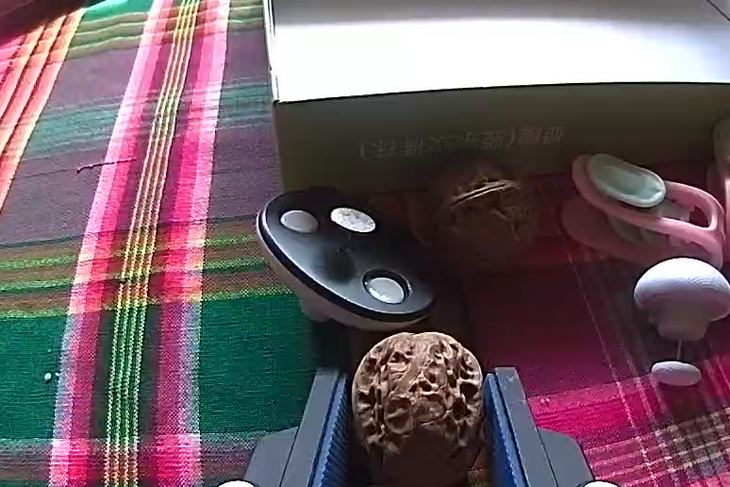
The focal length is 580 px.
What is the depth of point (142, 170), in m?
0.168
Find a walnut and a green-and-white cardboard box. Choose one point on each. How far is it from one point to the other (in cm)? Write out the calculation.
Walnut: pixel (417, 391), depth ≈ 10.1 cm
Green-and-white cardboard box: pixel (533, 41), depth ≈ 22.5 cm
Offset across the image ≈ 11.7 cm
Depth offset = 22.5 − 10.1 = 12.4 cm
Distance = √(offset across the image² + depth offset²) = √(11.7² + 12.4²) = 17.0 cm
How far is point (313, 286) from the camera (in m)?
0.118
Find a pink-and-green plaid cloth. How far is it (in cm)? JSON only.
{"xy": [19, 314], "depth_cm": 13.2}
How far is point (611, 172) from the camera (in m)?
0.147
